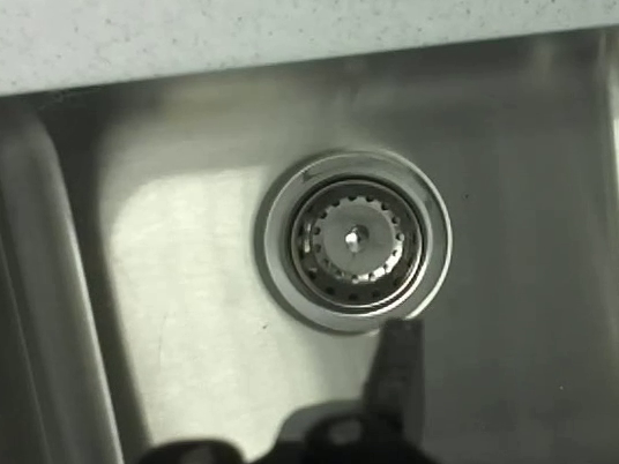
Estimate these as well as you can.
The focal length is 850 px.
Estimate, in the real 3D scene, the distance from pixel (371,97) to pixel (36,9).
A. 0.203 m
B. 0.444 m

A

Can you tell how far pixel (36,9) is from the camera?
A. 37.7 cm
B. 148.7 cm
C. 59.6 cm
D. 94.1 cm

A

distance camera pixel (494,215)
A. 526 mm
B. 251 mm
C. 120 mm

A

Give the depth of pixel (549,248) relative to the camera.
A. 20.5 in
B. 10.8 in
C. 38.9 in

A

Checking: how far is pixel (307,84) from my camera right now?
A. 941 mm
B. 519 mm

B

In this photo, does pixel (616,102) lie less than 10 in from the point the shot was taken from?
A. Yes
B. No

B

